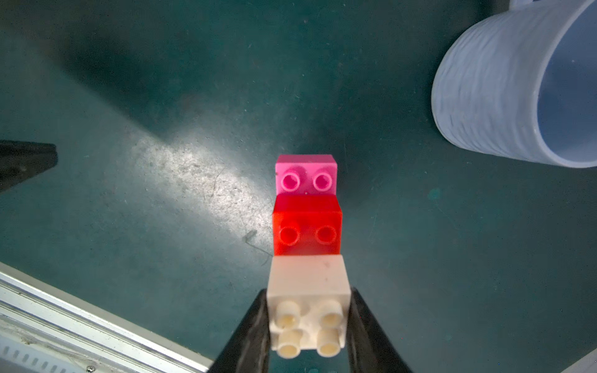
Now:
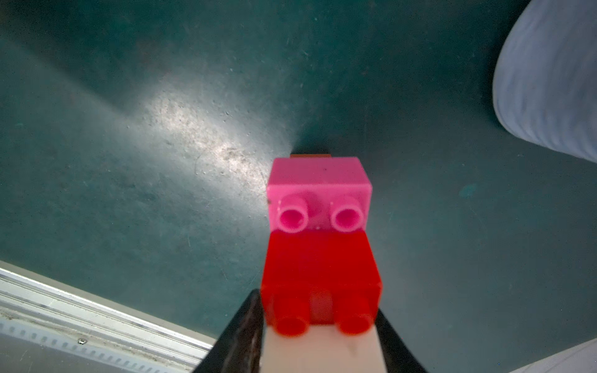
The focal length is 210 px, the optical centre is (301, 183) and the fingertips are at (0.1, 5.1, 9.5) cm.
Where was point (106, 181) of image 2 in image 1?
[142, 199]
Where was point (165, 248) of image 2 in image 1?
[182, 260]
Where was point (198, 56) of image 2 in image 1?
[223, 102]
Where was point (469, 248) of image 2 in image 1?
[447, 247]
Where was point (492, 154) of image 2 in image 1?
[446, 162]
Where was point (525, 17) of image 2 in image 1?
[442, 64]
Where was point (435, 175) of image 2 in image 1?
[405, 182]
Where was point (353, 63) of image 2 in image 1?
[331, 102]
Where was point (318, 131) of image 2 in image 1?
[309, 150]
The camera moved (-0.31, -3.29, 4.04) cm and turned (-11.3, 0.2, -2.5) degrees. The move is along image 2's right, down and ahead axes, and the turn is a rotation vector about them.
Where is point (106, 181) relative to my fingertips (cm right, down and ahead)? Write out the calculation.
Match in image 1: (142, 199)
Lens distortion: small
Corrected for the turn = (142, 199) rotated by (11.3, -0.2, 2.5) degrees = (140, 150)
Parallax in x = 140 - 106 = 34 px
Pixels from centre = 140 - 301 = -161 px
Depth = (focal length * move right - pixels from centre * move ahead) / parallax = (210 * (-0.31) - (-161) * 4.04) / 34 = (-65.1 - (-650.44)) / 34 = 585.34 / 34 = 17.2 cm
Right of the camera: about -16.2 cm
Down from the camera: about -0.1 cm
From the fingertips = (right, down, depth) - fingertips = (-16.2, -0.1, 17.2) - (0.1, 5.1, 9.5) = (-16.3, -5.2, 7.7) cm
Would closing now pinch that exact spot? no
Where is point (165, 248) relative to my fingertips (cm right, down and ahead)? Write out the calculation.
Match in image 1: (182, 260)
Lens distortion: small
Corrected for the turn = (182, 260) rotated by (11.3, -0.2, 2.5) degrees = (185, 211)
Parallax in y = 211 - 248 = -37 px
Pixels from centre = 211 - 183 = 28 px
Depth = (focal length * move down - pixels from centre * move ahead) / parallax = (210 * (-3.29) - 28 * 4.04) / (-37) = (-690.9 - 113.12) / (-37) = -804.02 / (-37) = 21.7 cm
Right of the camera: about -14.2 cm
Down from the camera: about 6.3 cm
From the fingertips = (right, down, depth) - fingertips = (-14.2, 6.3, 21.7) - (0.1, 5.1, 9.5) = (-14.3, 1.2, 12.2) cm
Would closing now pinch that exact spot? no
